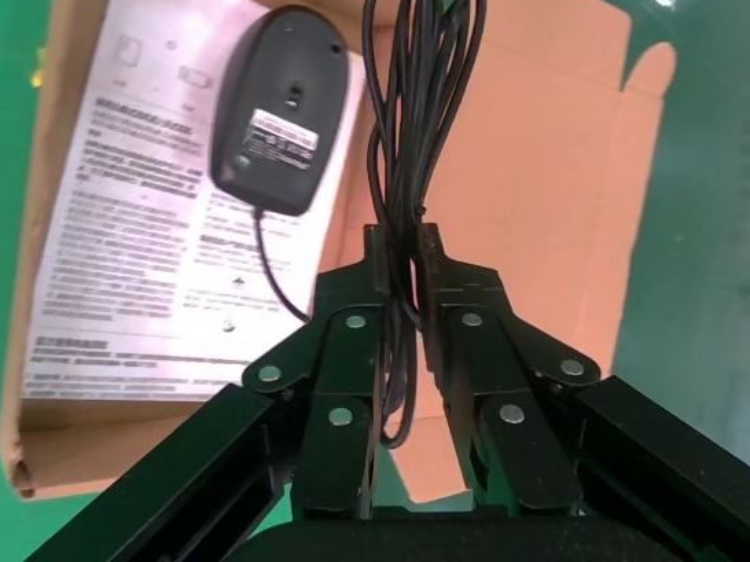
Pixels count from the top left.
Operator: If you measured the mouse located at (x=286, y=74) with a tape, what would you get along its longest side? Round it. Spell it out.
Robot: Four inches.
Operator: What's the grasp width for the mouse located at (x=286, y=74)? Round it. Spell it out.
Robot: Two inches.
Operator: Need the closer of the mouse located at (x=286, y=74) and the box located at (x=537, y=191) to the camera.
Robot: The mouse.
